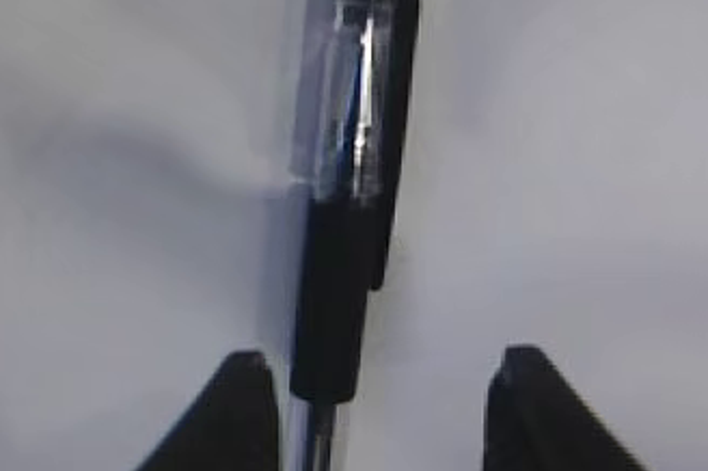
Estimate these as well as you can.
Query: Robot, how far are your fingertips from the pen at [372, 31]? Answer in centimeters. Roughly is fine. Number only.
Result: 5
